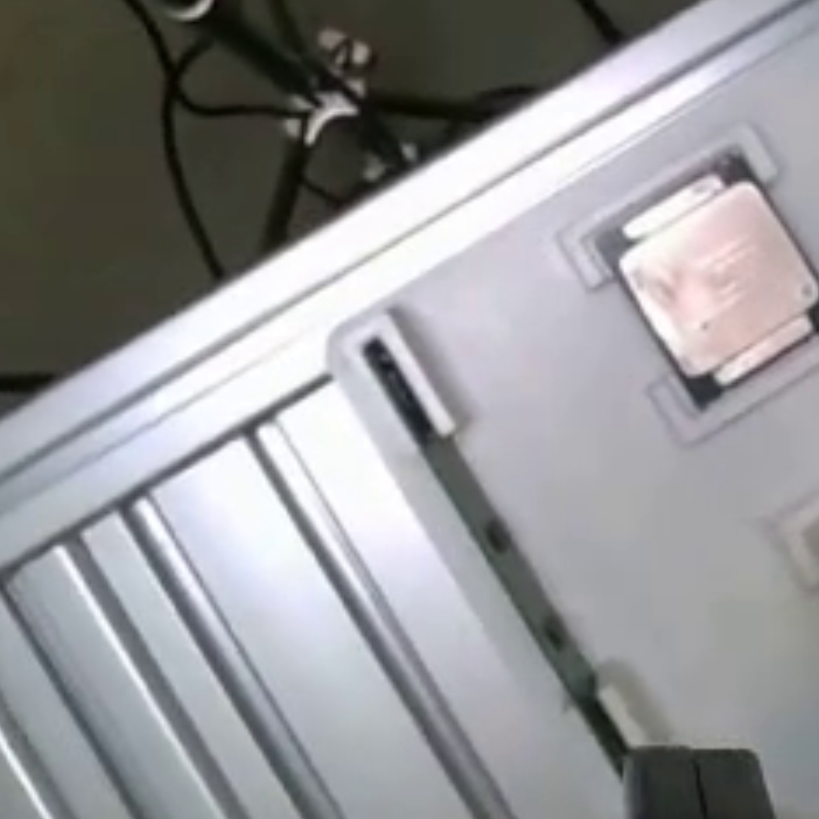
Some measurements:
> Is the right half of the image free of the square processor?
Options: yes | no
no
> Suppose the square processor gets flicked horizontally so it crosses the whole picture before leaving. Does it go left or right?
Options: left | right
left
